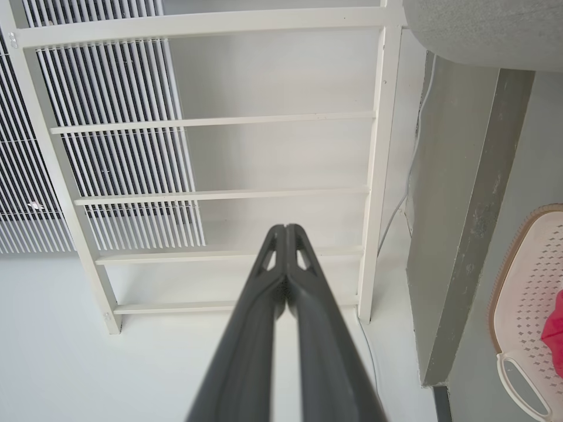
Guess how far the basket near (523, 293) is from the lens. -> Maybe 18.8 inches.
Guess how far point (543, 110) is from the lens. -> Maybe 19.2 inches.
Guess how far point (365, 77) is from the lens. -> Maybe 27.5 inches.
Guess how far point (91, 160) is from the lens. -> Maybe 30.4 inches.
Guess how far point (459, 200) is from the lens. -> Maybe 26.5 inches.
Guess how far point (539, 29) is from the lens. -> Maybe 7.4 inches.
